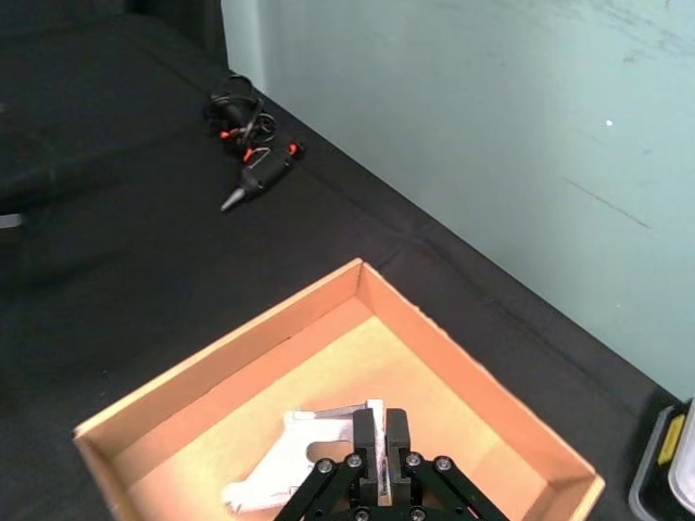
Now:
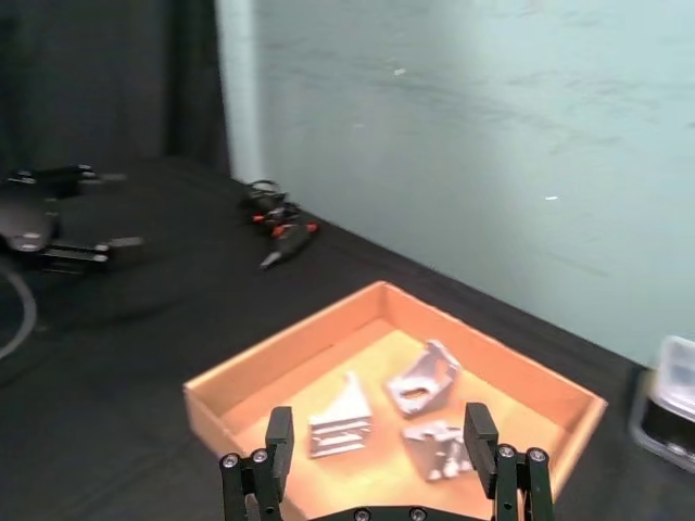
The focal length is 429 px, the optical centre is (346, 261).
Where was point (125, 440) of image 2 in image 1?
[16, 470]
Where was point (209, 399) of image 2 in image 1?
[114, 434]
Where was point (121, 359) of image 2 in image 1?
[29, 345]
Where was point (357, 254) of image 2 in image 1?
[346, 191]
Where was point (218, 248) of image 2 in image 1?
[174, 171]
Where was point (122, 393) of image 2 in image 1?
[23, 397]
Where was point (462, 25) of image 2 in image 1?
out of view
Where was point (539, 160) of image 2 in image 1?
[606, 68]
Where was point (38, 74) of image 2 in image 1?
out of view
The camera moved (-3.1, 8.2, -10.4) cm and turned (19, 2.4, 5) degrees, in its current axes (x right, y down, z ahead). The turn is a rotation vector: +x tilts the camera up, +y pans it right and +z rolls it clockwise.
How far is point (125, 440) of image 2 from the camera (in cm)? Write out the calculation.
Match in image 1: (16, 470)
Lens distortion: small
Corrected for the turn = (16, 470) rotated by (-19, -2.4, -5) degrees = (-85, 749)
Shift in y = 749 - 440 = 309 px
Pixels from centre = 749 - 261 = 488 px
Depth = (focal length × move down - pixels from centre × move ahead) / shift = (429 × 8.2 - 488 × (-10.4)) / 309 = (3517.8 - (-5075.2)) / 309 = 8593 / 309 = 27.8 cm
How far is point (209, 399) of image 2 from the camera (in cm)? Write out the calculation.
Match in image 1: (114, 434)
Lens distortion: small
Corrected for the turn = (114, 434) rotated by (-19, -2.4, -5) degrees = (57, 671)
Shift in y = 671 - 399 = 272 px
Pixels from centre = 671 - 261 = 410 px
Depth = (focal length × move down - pixels from centre × move ahead) / shift = (429 × 8.2 - 410 × (-10.4)) / 272 = (3517.8 - (-4264)) / 272 = 7781.8 / 272 = 28.6 cm
